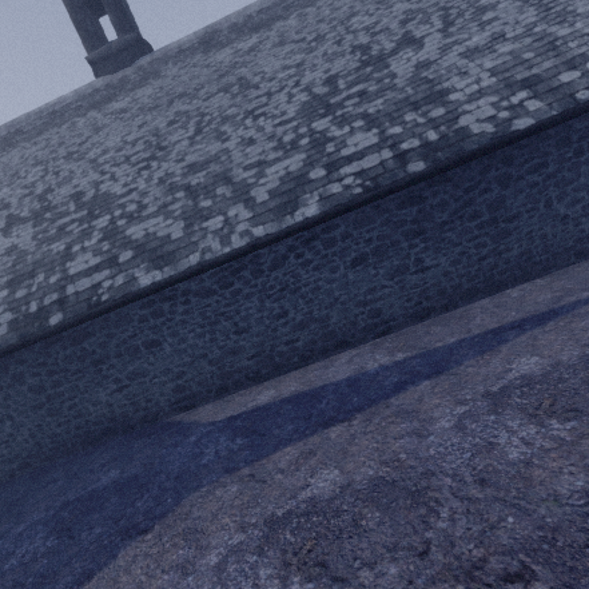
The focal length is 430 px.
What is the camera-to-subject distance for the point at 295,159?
30.8 feet

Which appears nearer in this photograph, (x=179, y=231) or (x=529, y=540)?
(x=529, y=540)

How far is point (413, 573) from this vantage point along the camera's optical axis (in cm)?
376

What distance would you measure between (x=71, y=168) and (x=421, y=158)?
30.5ft

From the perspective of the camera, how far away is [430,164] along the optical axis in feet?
27.1

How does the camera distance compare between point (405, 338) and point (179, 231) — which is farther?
point (179, 231)

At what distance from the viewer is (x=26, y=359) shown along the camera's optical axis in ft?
29.7

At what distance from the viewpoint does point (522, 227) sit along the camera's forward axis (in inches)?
343

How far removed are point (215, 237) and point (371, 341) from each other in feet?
13.0

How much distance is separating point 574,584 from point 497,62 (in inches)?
372

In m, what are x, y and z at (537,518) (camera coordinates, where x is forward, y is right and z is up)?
(3.84, 2.19, -2.03)

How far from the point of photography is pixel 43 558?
610 centimetres

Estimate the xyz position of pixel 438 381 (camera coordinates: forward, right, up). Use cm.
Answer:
(664, 223, -136)

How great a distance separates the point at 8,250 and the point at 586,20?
13839 millimetres

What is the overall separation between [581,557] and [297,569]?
2.53 m

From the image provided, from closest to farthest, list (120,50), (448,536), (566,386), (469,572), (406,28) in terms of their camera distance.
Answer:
(469,572) → (448,536) → (566,386) → (406,28) → (120,50)

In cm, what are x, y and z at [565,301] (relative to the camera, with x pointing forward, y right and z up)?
(754, 467, -14)

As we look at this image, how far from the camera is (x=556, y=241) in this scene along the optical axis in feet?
28.8

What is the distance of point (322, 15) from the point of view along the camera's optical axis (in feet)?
40.7

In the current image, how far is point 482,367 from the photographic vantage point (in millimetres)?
6532

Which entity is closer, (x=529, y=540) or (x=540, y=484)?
(x=529, y=540)

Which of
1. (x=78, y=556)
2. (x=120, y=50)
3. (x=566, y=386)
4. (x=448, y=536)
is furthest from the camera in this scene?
(x=120, y=50)

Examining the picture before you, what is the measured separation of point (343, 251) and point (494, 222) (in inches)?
119
